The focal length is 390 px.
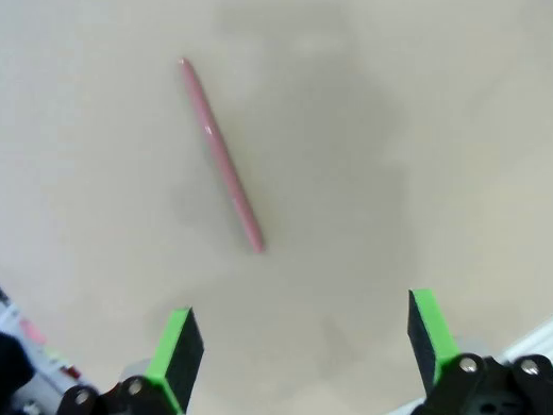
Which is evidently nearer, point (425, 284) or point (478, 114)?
point (478, 114)

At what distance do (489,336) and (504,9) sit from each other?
0.898ft

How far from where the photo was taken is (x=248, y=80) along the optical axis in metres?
0.240

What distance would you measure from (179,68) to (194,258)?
139 mm

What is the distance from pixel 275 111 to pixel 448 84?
0.117 meters

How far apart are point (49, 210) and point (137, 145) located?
4.14 inches

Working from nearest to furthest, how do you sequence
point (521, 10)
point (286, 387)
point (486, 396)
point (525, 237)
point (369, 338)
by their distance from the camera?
1. point (486, 396)
2. point (521, 10)
3. point (525, 237)
4. point (369, 338)
5. point (286, 387)

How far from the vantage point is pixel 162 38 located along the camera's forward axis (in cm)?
23.3

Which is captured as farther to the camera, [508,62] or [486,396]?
[508,62]

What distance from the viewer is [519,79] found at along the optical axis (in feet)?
0.732

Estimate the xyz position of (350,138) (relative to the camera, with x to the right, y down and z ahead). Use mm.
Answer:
(49, -45, 249)

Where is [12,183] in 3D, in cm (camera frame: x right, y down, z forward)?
(-22.9, -1.9, 28.0)

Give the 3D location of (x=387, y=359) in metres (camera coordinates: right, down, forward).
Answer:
(0.097, 0.134, 0.313)

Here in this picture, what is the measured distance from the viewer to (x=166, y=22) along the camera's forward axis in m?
0.229

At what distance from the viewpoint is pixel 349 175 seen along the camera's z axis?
0.847ft

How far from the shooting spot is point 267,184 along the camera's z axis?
265 millimetres

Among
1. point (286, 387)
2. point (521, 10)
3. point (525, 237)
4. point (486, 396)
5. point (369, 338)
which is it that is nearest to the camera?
point (486, 396)

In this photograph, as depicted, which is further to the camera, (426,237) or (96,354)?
(96,354)

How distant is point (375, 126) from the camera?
0.245 m

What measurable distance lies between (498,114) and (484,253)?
0.109m

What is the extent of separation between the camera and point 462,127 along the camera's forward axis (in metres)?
0.240

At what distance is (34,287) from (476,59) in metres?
0.420

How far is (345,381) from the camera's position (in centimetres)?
32.6
